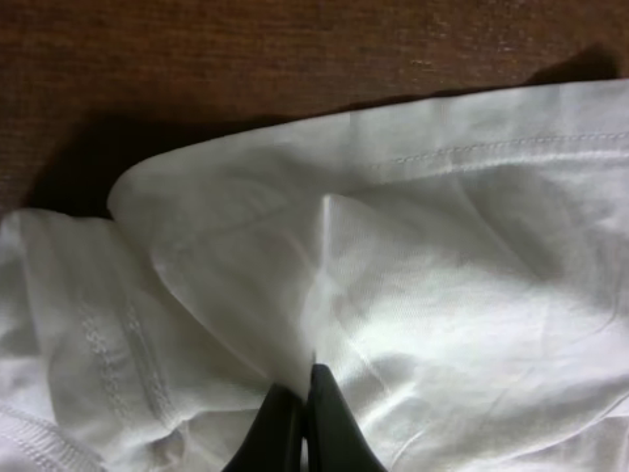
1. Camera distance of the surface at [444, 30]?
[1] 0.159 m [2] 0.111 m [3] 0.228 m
2
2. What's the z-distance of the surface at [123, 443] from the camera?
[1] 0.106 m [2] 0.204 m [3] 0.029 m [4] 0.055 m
1
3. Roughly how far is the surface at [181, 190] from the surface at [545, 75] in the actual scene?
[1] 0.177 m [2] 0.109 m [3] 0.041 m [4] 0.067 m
2
